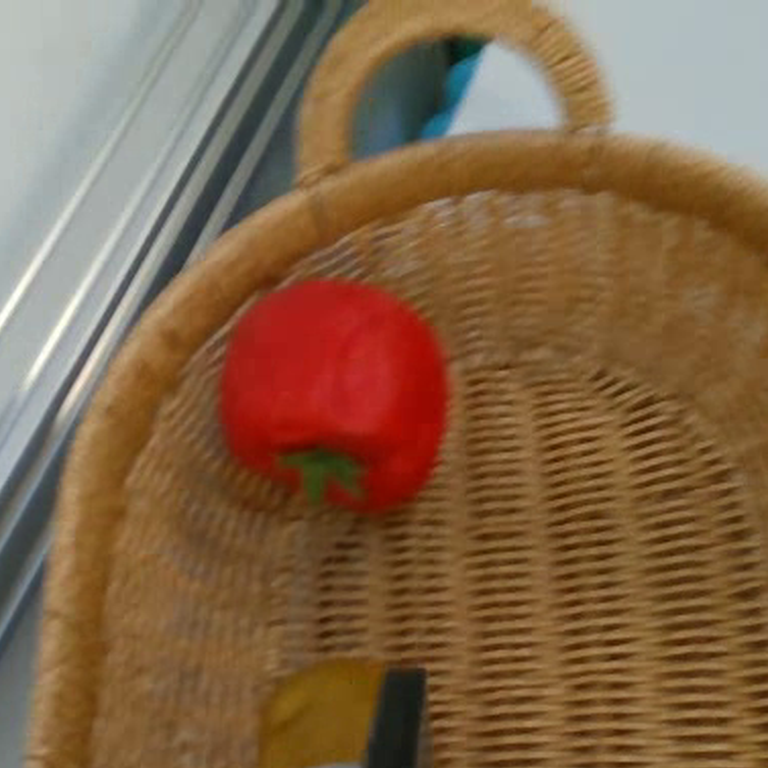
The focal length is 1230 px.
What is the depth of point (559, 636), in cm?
39.8
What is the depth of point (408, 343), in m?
0.394
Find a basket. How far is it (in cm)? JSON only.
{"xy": [681, 571], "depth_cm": 39.9}
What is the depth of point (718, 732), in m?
0.374
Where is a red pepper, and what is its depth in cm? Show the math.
Pixel: (333, 375)
Edge pixels: (225, 365), (445, 417)
Size in the image = sqrt((445 - 225)^2 + (417 - 365)^2) = 226 px
Physical size: about 7.3 cm
Distance from the camera = focal length * physical size / size in the image = 1230 * 7.3 / 226 = 39.7 cm
